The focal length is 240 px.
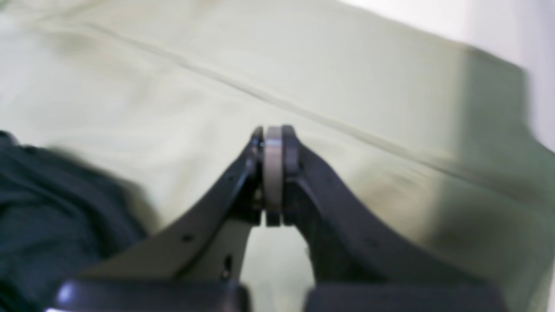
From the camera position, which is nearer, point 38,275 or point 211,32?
point 38,275

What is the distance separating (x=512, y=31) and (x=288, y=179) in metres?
0.467

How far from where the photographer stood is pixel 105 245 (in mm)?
207

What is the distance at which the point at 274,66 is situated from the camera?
289mm

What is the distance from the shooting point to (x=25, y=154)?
22.6 centimetres

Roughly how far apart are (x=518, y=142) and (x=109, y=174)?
0.454 metres

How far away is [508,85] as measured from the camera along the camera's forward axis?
0.306 meters

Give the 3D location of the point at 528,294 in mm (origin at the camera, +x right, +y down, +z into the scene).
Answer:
(244, 135, 226)

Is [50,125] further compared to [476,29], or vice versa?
[476,29]

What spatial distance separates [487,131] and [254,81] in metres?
0.283

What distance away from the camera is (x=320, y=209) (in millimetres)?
67

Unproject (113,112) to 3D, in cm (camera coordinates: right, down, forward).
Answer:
(-17.5, -4.7, 25.2)

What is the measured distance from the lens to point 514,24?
0.348m

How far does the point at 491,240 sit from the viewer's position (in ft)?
0.785

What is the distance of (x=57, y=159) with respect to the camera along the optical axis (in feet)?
0.758

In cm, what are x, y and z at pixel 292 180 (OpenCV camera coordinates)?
(0.5, 0.9, 8.5)

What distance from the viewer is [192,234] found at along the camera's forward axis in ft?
0.189

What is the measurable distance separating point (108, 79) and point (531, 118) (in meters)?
0.509

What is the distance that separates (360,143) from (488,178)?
14.7cm

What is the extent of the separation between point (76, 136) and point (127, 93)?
0.066 meters

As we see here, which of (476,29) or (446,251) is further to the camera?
(476,29)
